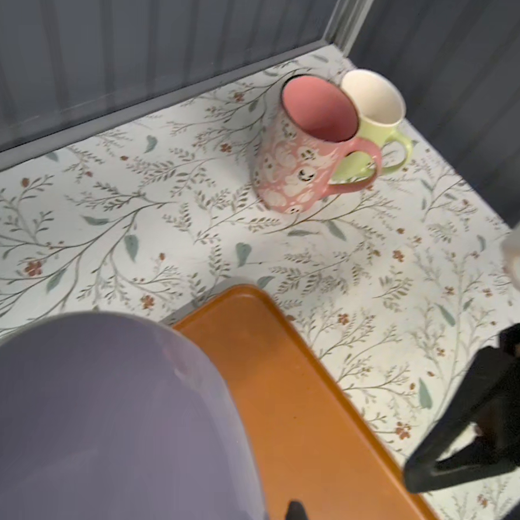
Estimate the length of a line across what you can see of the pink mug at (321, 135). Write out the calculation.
Actual span ≈ 11.3 cm
Opposite edges: (257, 159), (359, 121)
Span in pixels = √((359 - 257)² + (159 - 121)²) = 109 px
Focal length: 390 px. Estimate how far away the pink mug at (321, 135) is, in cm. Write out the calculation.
Distance = focal length · actual span / span in pixels = 390 · 11.3 / 109 = 40.4 cm
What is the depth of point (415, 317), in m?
0.478
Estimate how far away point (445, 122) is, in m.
0.639
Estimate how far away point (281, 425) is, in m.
0.374
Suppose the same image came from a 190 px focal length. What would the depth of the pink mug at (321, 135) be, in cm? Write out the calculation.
Distance = focal length · actual span / span in pixels = 190 · 11.3 / 109 = 19.7 cm
